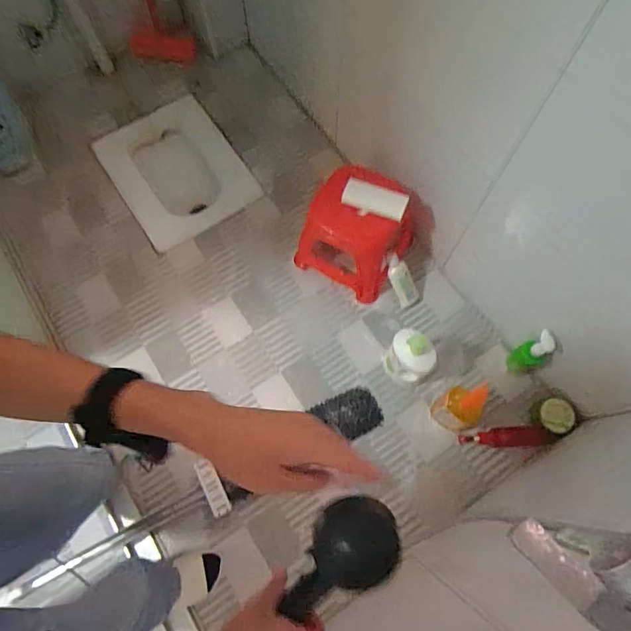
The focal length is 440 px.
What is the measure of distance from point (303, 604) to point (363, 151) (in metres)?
1.369

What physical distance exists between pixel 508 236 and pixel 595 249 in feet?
0.695

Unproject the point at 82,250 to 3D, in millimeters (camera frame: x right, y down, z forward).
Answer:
(-770, -214, 1467)

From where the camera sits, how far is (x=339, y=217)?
4.130ft

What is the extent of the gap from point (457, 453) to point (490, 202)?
2.260ft

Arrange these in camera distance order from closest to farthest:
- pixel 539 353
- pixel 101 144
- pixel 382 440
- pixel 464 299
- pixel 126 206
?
pixel 539 353 < pixel 382 440 < pixel 464 299 < pixel 126 206 < pixel 101 144

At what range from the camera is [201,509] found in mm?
1158

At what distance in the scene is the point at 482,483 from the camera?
3.975 ft

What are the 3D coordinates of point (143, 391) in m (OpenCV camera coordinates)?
(-0.136, 0.060, 0.351)

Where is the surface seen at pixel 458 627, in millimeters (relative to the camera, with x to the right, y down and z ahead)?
(199, 433, 616)

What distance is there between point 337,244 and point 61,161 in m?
1.036

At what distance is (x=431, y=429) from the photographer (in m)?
1.240

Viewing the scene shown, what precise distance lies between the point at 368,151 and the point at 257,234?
468 mm

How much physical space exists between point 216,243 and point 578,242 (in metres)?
1.078

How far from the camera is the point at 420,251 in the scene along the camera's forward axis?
1392mm

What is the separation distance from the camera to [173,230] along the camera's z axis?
1.529 meters

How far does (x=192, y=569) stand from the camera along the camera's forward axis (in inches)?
44.25

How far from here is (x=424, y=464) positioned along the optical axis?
1.217 metres

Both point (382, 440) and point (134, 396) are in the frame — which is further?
point (382, 440)

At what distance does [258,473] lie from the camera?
33.2cm

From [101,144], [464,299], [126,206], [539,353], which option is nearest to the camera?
[539,353]

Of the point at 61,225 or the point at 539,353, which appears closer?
the point at 539,353

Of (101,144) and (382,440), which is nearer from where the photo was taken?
(382,440)
